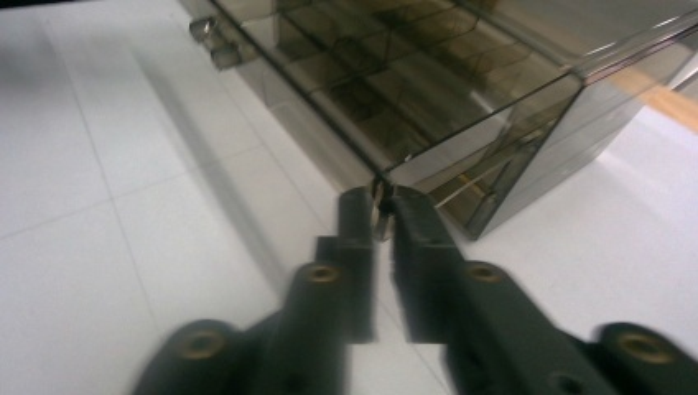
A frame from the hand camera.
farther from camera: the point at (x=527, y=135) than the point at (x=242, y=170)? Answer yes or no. no
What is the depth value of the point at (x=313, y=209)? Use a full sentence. Measured from the camera, the point at (x=313, y=209) is 8.0 inches away.
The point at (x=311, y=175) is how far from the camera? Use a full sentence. The range from the camera to the point at (x=311, y=175) is 8.7 inches.
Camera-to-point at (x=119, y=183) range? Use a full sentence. In this image, the depth of the point at (x=119, y=183) is roughly 8.0 inches.
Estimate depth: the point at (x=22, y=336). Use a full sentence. The z-distance from the camera to the point at (x=22, y=336) is 5.9 inches.
